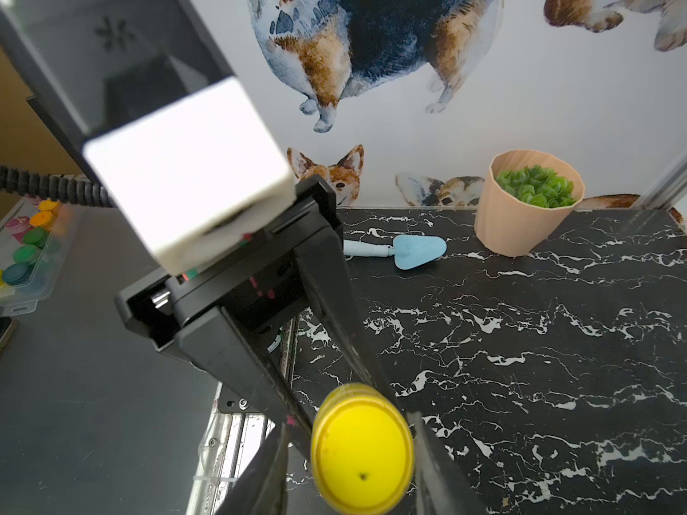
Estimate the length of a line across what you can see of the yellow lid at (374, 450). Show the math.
Actual size ≈ 3.1 cm
Edge pixels: (311, 450), (412, 450)
Size in pixels = 412 − 311 = 101 px
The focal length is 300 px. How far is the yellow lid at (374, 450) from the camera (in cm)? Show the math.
Depth = focal length × actual size / size in pixels = 300 × 3.1 / 101 = 9.2 cm
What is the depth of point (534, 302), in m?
0.464
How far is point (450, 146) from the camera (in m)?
0.542
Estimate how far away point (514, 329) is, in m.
0.441
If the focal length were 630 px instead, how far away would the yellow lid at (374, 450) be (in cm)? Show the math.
Depth = focal length × actual size / size in pixels = 630 × 3.1 / 101 = 19.3 cm
